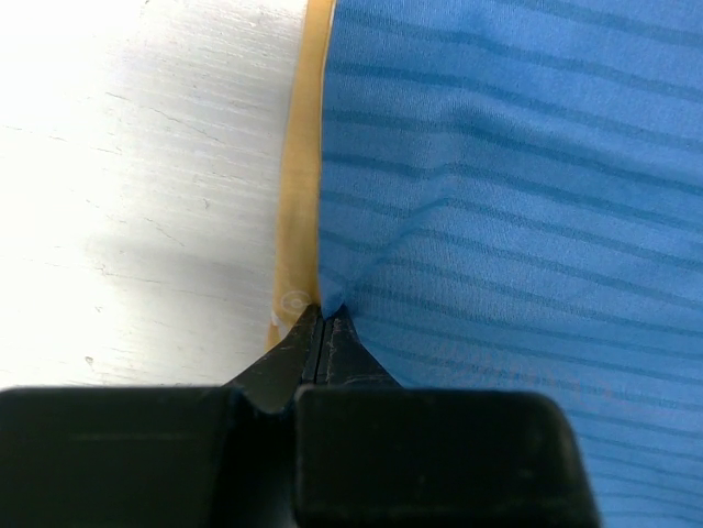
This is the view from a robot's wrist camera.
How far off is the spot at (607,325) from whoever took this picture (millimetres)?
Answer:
About 142 millimetres
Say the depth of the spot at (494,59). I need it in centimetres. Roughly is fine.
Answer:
About 11 centimetres
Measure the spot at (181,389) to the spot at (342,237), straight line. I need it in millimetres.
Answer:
About 98 millimetres
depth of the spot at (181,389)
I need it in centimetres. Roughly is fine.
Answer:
About 3 centimetres
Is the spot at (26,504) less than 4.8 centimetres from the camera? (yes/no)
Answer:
Yes
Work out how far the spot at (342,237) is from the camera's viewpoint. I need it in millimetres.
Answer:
About 130 millimetres
